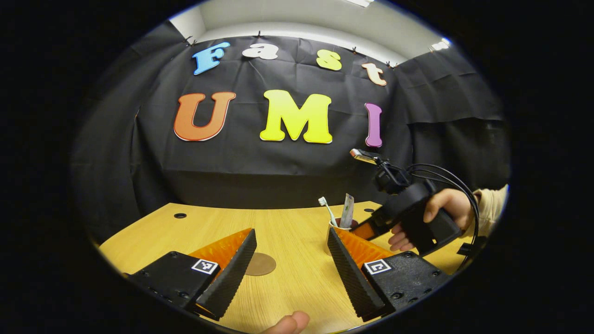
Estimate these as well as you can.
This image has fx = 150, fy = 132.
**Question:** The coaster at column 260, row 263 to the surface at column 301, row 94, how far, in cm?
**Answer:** 76.9 centimeters

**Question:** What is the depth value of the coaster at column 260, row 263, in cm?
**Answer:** 24.5 centimeters

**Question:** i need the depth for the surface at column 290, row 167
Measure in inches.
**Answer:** 25.2 inches

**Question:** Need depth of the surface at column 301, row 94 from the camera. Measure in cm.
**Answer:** 65.0 centimeters

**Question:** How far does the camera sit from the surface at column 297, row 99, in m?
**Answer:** 0.645 meters

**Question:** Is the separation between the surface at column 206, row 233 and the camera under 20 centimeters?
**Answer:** no

